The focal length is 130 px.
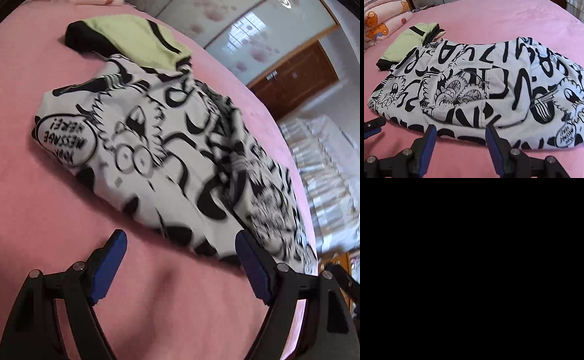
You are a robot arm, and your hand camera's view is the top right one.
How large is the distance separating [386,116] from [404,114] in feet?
0.234

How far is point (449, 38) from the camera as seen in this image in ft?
1.764

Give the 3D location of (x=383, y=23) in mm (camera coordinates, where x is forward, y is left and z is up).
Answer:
(855, 824, 641)

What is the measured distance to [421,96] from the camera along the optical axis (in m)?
0.263

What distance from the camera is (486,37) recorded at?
0.472 meters

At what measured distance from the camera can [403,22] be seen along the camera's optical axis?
107.6 centimetres

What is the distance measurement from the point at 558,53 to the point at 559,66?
5.7 cm

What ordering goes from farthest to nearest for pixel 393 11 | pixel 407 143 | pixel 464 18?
pixel 393 11
pixel 464 18
pixel 407 143

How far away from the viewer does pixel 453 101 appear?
0.814ft

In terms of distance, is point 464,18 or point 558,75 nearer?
point 558,75

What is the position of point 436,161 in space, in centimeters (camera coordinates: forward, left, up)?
(19.4, 6.5, -13.2)

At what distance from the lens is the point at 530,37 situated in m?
0.339

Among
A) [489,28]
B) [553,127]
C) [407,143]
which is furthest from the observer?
[489,28]

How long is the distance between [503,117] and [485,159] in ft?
0.250

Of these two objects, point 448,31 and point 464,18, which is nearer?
point 448,31

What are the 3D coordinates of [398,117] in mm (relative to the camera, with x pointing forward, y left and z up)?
(256, 174, -67)

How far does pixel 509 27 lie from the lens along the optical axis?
0.516m

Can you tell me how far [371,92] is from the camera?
1.298ft

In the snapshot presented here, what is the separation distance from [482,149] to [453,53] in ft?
0.814

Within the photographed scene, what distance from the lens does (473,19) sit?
25.95 inches

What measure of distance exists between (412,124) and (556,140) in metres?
0.279

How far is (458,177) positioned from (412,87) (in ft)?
0.896
